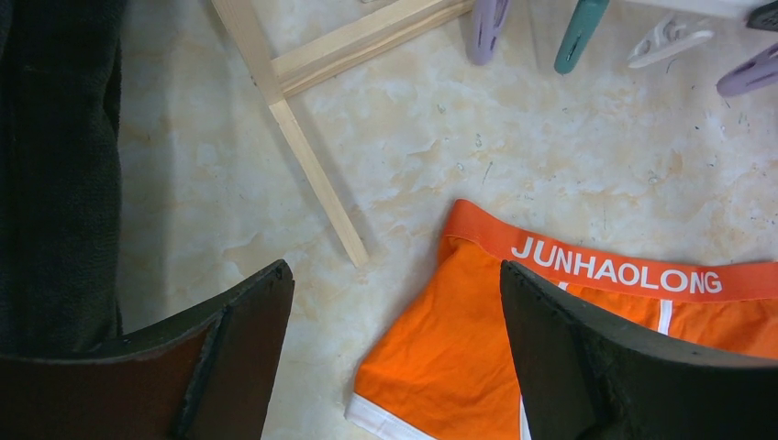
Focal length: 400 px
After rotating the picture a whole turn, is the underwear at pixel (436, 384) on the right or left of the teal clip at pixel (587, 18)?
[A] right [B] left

[B] left

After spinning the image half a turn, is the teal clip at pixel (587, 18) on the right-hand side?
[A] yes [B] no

[B] no

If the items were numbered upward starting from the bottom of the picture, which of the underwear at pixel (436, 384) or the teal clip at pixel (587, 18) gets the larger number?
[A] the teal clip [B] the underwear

[A] the teal clip

